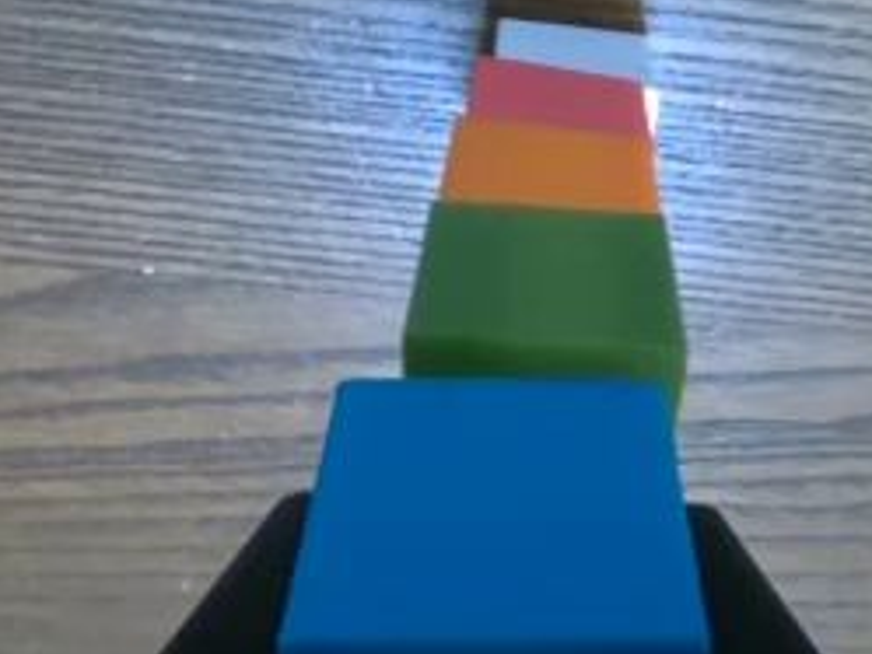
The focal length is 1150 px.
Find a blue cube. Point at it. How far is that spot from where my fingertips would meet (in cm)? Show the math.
Where the fingertips would meet: at (516, 563), depth ≈ 9.9 cm
Blue cube: at (492, 641), depth ≈ 7.5 cm
Ahead = object depth − fingertip depth = 7.5 − 9.9 = -2.4 cm
Right of the fingertips ≈ -0.2 cm
Down from the fingertips ≈ -0.2 cm
Total distance = √(ahead² + right² + down²) = √((-2.4)² + (-0.2)² + (-0.2)²) = 2.4 cm
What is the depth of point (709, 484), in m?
0.241
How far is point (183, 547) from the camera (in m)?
0.252
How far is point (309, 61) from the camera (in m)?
0.200
